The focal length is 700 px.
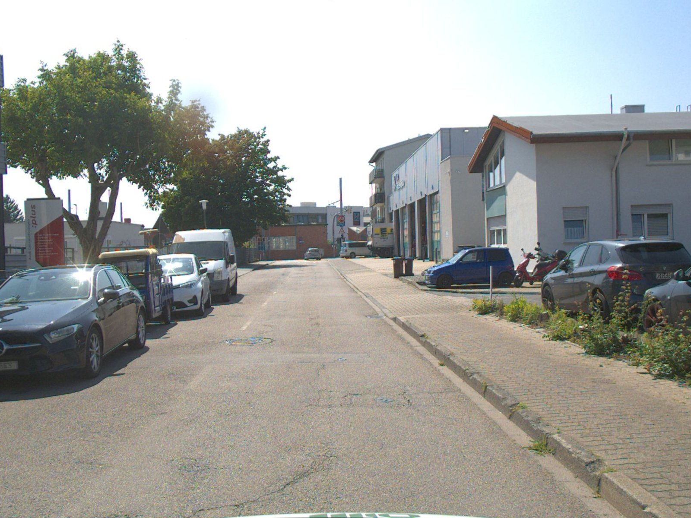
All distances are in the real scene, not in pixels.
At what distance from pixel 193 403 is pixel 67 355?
2.19 meters

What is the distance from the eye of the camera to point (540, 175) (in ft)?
89.9

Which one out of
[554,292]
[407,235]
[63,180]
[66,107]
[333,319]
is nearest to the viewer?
[554,292]

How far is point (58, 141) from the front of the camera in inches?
1061

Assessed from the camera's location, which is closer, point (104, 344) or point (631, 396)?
point (631, 396)

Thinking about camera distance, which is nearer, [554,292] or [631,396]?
[631,396]

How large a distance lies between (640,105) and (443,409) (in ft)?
97.1

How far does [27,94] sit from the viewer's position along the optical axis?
2781cm

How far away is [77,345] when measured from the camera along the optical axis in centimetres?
857

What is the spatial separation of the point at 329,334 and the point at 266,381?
16.2ft

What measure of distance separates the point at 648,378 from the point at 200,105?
1001 inches

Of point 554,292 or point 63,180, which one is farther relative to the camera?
point 63,180

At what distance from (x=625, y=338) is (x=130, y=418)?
6476mm

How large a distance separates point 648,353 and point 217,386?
4.83 metres

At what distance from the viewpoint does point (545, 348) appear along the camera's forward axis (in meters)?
9.83

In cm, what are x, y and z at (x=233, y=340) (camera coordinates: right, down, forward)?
(-198, 137, 1229)

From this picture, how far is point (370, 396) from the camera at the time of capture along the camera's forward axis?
7412 millimetres

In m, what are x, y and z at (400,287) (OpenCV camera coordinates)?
(2.15, 1.08, 27.51)

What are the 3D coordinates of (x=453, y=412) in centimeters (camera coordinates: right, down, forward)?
(104, 141, 674)

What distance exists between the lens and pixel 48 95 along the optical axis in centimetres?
2671

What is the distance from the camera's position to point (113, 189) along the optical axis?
1137 inches

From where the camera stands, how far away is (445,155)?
46805 mm

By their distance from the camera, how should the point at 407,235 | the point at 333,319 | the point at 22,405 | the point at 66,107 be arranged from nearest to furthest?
the point at 22,405
the point at 333,319
the point at 66,107
the point at 407,235
